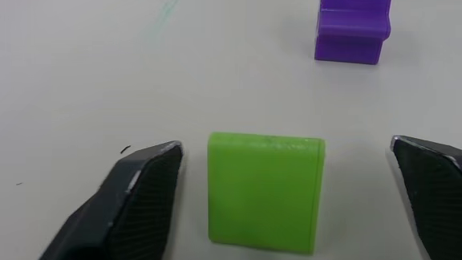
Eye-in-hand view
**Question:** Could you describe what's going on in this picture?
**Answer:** A bright green block sits on a pale, slightly marked surface, with a dark gripper finger on either side of it. Part of a purple block-like object is visible near the top edge, and there is a faint greenish streak on the surface at the upper left.

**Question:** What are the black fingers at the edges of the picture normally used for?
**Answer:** Gripping and picking up objects

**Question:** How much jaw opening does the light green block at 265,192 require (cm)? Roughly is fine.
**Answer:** About 3 cm.

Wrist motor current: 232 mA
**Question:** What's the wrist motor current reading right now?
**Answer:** 232 mA

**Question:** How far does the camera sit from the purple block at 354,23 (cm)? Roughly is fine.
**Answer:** About 14 cm.

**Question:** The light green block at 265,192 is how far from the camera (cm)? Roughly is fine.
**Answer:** About 8 cm.

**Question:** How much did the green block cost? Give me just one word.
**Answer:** Unknown

